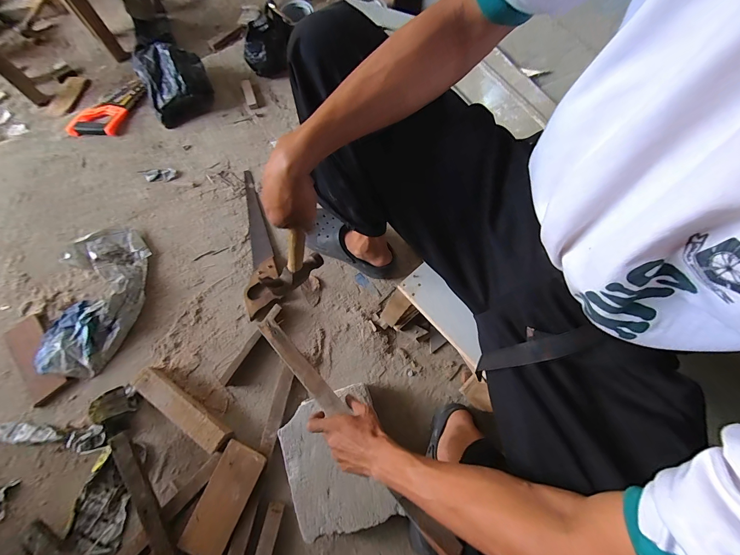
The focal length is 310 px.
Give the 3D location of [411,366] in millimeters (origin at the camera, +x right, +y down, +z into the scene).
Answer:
(97, 209, 732)

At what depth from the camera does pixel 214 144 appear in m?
0.916

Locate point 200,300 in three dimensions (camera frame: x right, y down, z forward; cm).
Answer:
(-42.3, 5.7, 77.6)

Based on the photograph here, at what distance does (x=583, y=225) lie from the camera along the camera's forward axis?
0.274 metres

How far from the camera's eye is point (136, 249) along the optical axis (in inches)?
31.10

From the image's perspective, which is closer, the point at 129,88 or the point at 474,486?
the point at 474,486

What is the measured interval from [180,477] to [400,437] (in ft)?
1.551

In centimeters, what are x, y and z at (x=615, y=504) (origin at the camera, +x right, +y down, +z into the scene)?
(18.3, 16.9, 23.2)

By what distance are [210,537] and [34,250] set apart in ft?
2.690

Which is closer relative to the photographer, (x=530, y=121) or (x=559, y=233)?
(x=559, y=233)

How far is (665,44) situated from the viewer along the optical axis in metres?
0.188

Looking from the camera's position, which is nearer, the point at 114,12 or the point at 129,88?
the point at 129,88

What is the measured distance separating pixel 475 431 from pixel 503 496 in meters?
0.300

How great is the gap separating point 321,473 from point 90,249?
2.510ft

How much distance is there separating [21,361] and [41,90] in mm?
868

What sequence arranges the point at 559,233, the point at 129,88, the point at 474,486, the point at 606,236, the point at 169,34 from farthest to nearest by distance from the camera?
the point at 169,34
the point at 129,88
the point at 474,486
the point at 559,233
the point at 606,236

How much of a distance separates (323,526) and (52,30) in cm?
173.6

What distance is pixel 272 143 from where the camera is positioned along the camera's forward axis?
0.926 m

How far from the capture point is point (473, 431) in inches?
22.67

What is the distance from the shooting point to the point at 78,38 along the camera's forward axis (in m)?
1.075

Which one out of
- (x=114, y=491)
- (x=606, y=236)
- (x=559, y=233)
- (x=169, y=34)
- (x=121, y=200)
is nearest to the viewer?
(x=606, y=236)

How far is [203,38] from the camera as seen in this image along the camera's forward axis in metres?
1.121

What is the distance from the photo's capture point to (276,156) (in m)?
0.341
